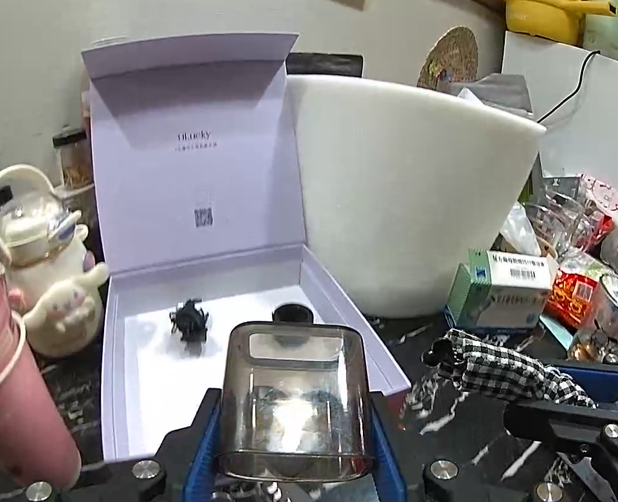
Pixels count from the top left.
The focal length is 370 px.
### What is the Euclidean distance between the spot at pixel (577,427) and the spot at pixel (425,130)?
a: 21.3 inches b: 10.9 inches
b

### Which lies at the greater depth: the spot at pixel (577,427) or the spot at pixel (210,18)?
a: the spot at pixel (210,18) b: the spot at pixel (577,427)
a

### Give the 3D distance separating the spot at pixel (64,324) and the spot at pixel (322,351).
a: 11.3 inches b: 1.4 inches c: 5.6 inches d: 2.8 inches
a

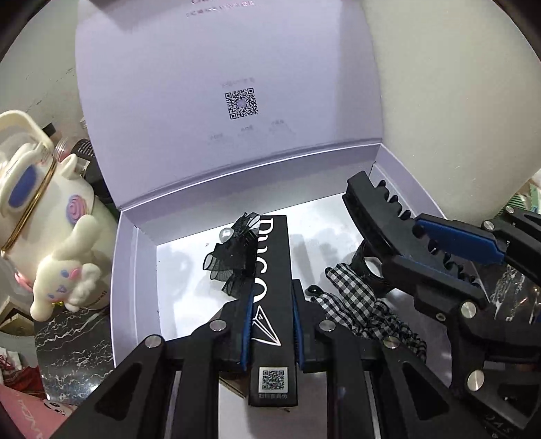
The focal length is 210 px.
### What is the Euclidean distance between the spot at pixel (361,71) and the spot at pixel (220,299)?
a: 8.1 inches b: 38.8 inches c: 85.0 inches d: 17.7 inches
a

### Which lies at the greater depth: the spot at pixel (166,365) or the spot at pixel (337,198)?
a: the spot at pixel (337,198) b: the spot at pixel (166,365)
a

### Give the 3D distance separating the spot at pixel (372,147) and the spot at pixel (212,263).
a: 1.3 inches b: 6.1 inches c: 13.2 inches d: 2.8 inches
b

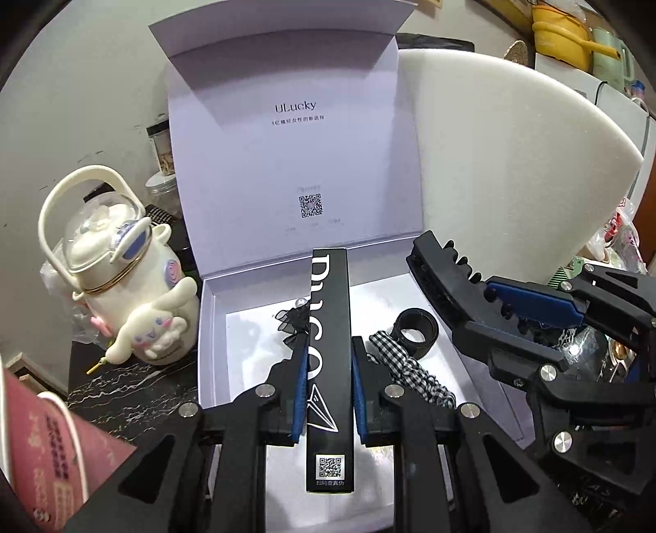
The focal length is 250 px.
### What is the Euclidean distance between the spot at pixel (202,362) and the spot at pixel (316,144)?
a: 4.1 inches b: 7.7 inches
b

### Which lies at the greater depth: the spot at pixel (437,256) or the spot at pixel (316,144)?
a: the spot at pixel (437,256) b: the spot at pixel (316,144)
b

### Give the 3D distance separating the spot at pixel (470,219) and the spot at pixel (395,394).
a: 13.6 inches b: 7.5 inches c: 24.5 inches
b

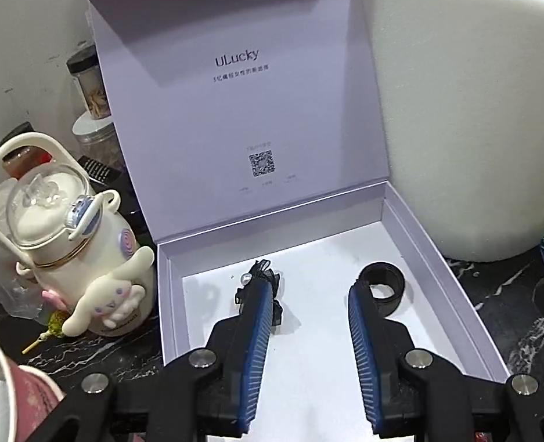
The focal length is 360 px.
### What is the Euclidean distance between the spot at pixel (128,339) and the spot at pixel (144,200)?
a: 5.4 inches b: 11.4 inches
a

### Give the 3D distance separating the spot at pixel (384,252) and the spot at pixel (57,280).
a: 11.4 inches b: 21.6 inches
a

